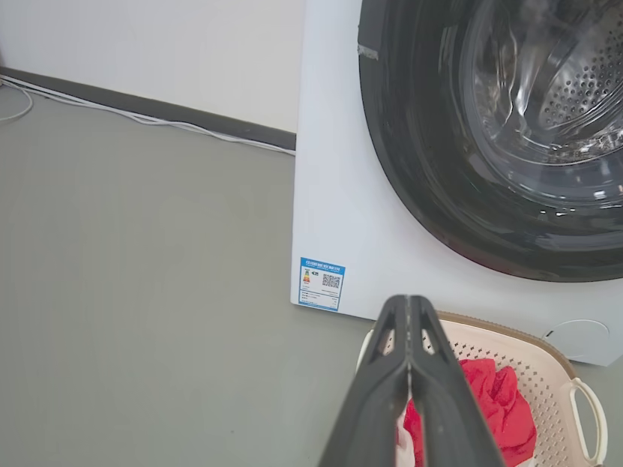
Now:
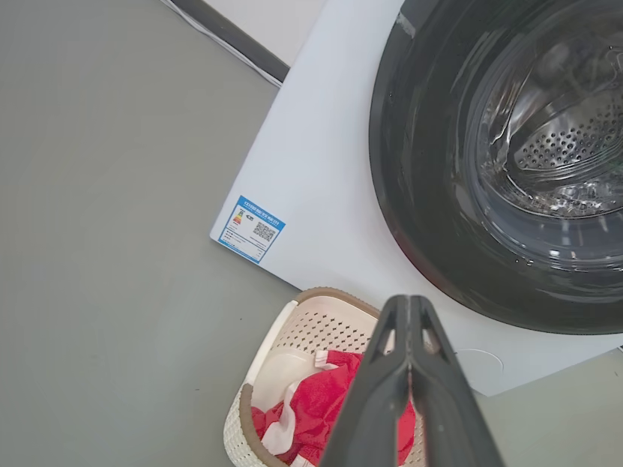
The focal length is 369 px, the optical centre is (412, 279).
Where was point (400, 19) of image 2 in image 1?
[361, 49]
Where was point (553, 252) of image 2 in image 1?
[598, 193]
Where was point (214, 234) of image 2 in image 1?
[294, 300]
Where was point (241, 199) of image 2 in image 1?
[302, 260]
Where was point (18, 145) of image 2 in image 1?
[130, 285]
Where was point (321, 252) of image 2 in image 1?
[385, 280]
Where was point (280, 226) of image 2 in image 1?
[342, 270]
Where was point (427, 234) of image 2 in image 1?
[469, 226]
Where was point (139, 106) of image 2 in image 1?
[207, 220]
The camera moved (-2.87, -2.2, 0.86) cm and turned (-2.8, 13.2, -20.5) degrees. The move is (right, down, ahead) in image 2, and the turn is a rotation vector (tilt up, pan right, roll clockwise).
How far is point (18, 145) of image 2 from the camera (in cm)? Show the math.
In image 1: (130, 285)
Lens distortion: too large to triangulate
Depth by eye ≈ 45.4 cm
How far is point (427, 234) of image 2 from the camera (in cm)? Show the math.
In image 1: (469, 226)
Lens distortion: small
Corrected for the turn = (469, 226) rotated by (2.8, -13.2, 20.5) degrees = (403, 217)
Disparity in x = 403 - 427 = -24 px
Pixels from centre = 403 - 412 = -9 px
Depth = (focal length * move right - pixels from centre * move ahead) / disparity = (369 * (-2.87) - (-9) * 0.86) / (-24) = (-1059.03 - (-7.74)) / (-24) = -1051.29 / (-24) = 43.8 cm
